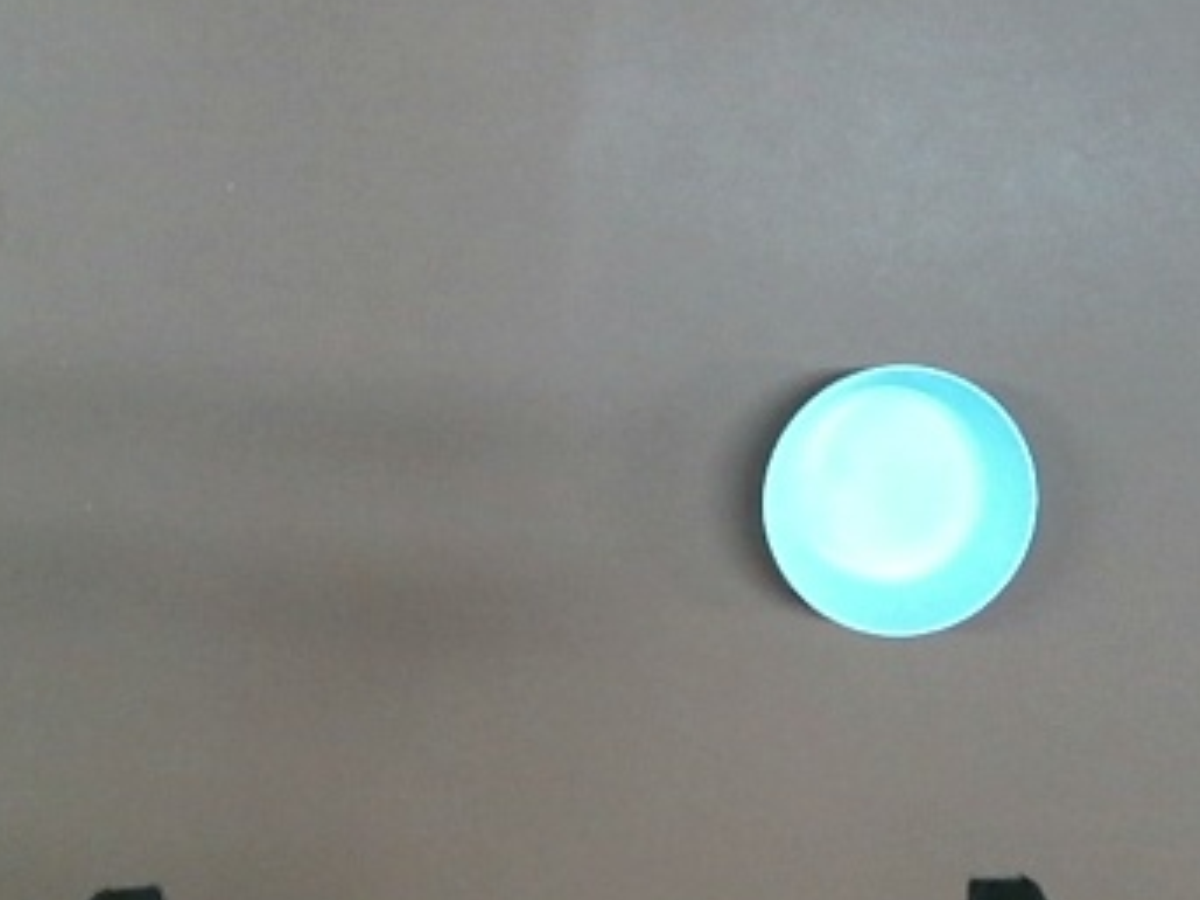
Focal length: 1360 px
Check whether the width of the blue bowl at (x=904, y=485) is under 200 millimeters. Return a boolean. true
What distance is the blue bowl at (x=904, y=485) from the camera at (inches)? Estimated at 25 inches.
